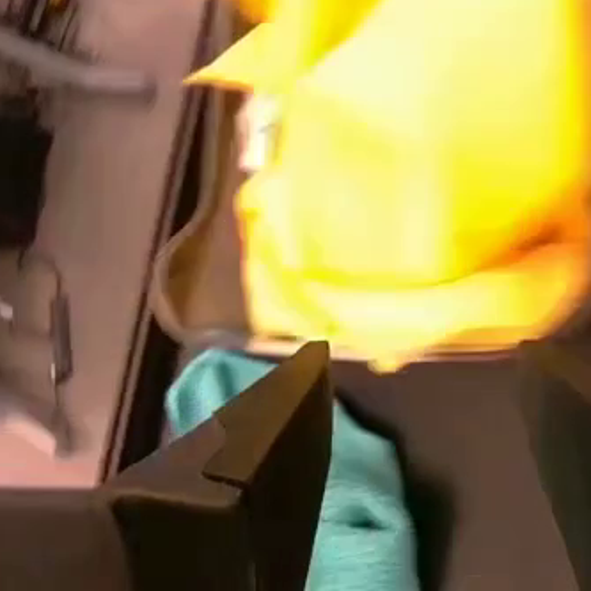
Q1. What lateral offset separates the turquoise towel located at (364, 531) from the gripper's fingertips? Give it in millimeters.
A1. Something like 14 mm to the left.

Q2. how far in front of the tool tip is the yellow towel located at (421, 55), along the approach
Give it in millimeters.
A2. Looks like 68 mm.

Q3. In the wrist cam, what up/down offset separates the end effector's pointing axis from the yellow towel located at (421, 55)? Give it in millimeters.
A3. Offset is 59 mm up.

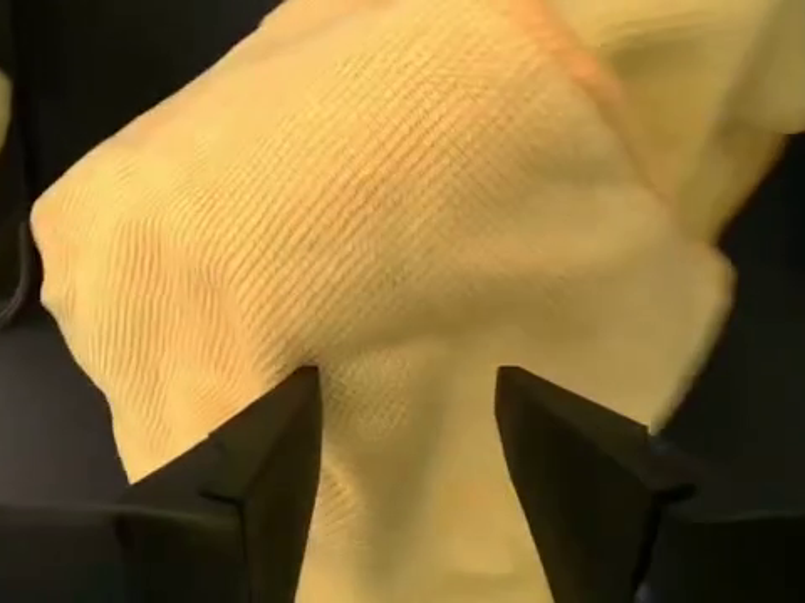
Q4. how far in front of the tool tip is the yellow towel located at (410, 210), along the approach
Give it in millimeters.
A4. Looks like 6 mm.

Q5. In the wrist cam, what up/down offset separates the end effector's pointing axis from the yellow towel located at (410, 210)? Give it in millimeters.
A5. Offset is 38 mm up.

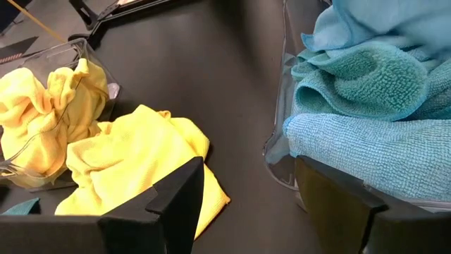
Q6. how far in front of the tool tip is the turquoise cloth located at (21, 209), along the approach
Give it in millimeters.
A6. Looks like 193 mm.

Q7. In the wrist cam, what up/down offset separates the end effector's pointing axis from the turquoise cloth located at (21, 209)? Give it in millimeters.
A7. Offset is 183 mm down.

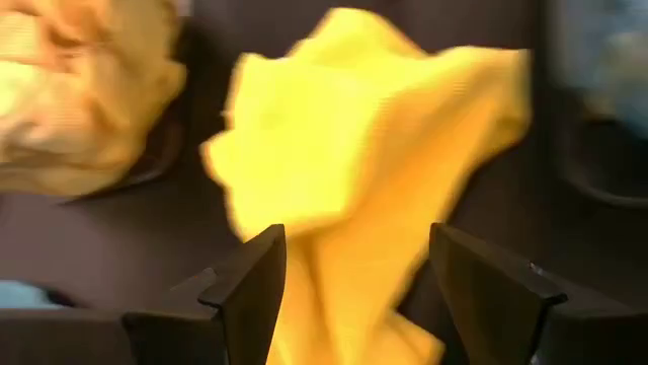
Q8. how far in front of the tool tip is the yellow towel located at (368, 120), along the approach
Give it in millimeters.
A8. Looks like 49 mm.

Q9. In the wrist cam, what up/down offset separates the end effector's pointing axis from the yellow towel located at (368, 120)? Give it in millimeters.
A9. Offset is 33 mm up.

